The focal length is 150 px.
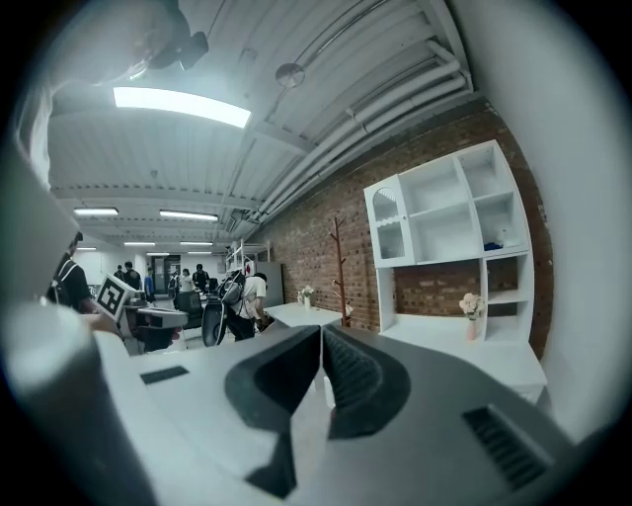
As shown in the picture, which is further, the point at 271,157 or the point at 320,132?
the point at 271,157

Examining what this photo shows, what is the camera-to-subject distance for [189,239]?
4.06 metres

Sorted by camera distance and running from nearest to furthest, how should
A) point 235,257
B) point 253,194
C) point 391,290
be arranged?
point 391,290 → point 253,194 → point 235,257

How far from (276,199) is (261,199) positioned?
895 mm

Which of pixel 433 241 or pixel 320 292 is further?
pixel 320 292

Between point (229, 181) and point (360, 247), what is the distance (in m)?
2.38

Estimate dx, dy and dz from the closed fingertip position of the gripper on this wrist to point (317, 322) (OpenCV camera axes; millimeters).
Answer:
(-47, 660, 1363)

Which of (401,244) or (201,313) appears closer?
(401,244)

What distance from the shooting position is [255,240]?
13.934 ft

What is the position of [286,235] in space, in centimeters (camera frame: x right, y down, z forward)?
(-67.8, -34.3, 277.7)

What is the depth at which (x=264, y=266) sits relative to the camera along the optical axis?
2.61 meters

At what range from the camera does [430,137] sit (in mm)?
966

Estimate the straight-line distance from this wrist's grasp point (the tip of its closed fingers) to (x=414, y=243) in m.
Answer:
1.02

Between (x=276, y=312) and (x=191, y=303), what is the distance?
197.9 centimetres

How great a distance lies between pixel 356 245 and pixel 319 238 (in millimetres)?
642

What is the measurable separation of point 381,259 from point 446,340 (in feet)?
2.40

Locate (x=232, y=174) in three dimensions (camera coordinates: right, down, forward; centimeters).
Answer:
(-145.2, -127.9, 203.4)

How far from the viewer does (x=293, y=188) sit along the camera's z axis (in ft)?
6.94

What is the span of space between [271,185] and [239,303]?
2.23 meters

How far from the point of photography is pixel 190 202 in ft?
7.43

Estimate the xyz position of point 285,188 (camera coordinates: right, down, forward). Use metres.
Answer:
(-0.592, -1.055, 2.257)

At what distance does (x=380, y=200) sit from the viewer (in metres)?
1.06

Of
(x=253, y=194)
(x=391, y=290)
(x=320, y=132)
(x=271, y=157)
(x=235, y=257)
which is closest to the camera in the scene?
(x=391, y=290)

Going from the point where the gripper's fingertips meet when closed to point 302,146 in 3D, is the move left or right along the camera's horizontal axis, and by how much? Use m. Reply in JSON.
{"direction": "left", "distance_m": 0.239}

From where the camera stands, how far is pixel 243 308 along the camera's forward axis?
141.9 cm

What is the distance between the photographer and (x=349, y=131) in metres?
1.28

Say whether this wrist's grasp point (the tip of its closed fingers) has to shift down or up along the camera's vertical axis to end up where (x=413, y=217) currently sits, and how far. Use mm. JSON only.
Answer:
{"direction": "up", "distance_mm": 300}
